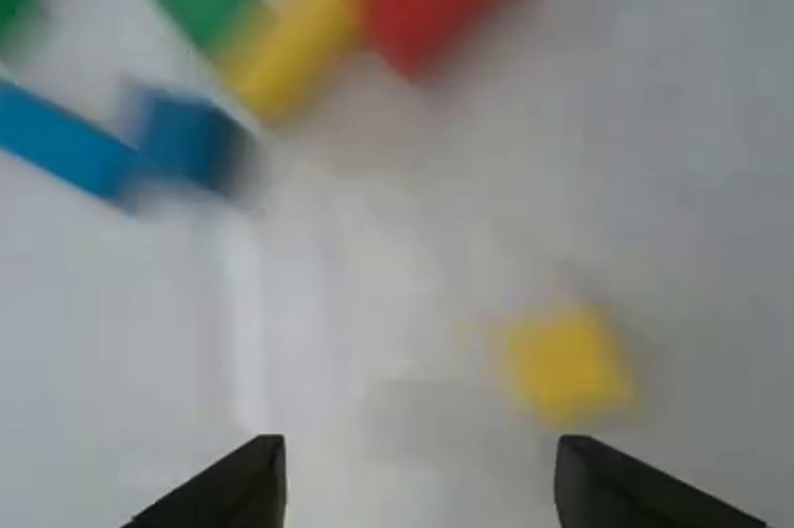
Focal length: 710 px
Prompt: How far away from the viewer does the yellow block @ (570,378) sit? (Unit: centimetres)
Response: 21.4

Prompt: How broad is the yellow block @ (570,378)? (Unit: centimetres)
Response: 3.4

